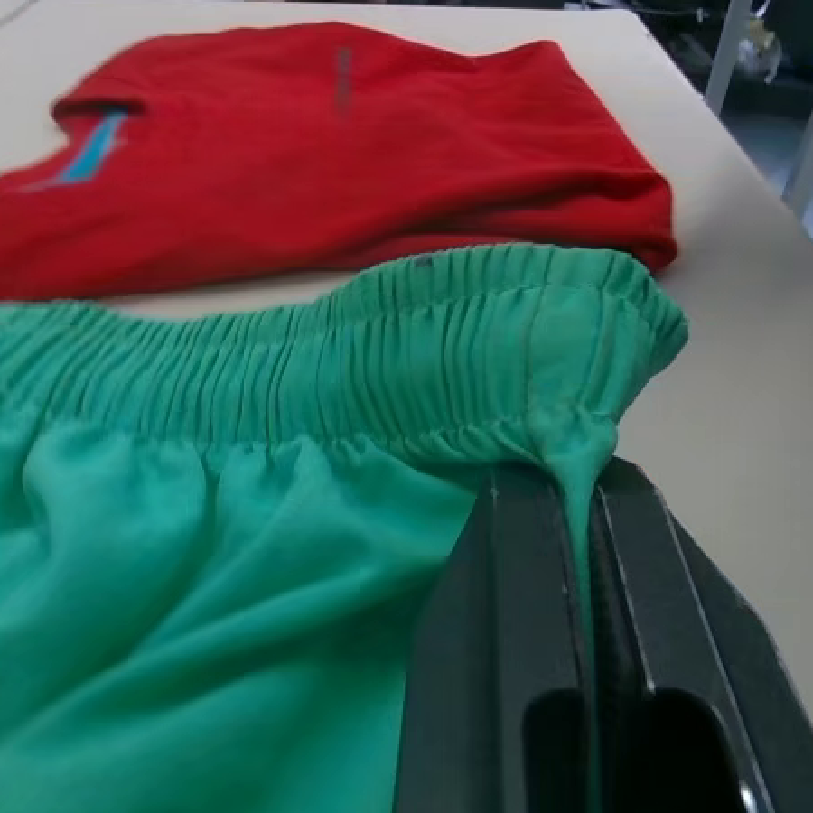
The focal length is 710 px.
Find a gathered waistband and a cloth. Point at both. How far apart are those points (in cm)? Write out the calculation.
Gathered waistband: at (477, 338), depth ≈ 10.4 cm
Cloth: at (179, 530), depth ≈ 10.4 cm
Difference in the image plane ≈ 5.2 cm
Depth difference = 10.4 − 10.4 = 0.0 cm
Distance = √(difference in the image plane² + depth difference²) = √(5.2² + 0.0²) = 5.2 cm
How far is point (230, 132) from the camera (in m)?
0.281
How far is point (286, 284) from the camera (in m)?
0.221
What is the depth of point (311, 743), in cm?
8.6
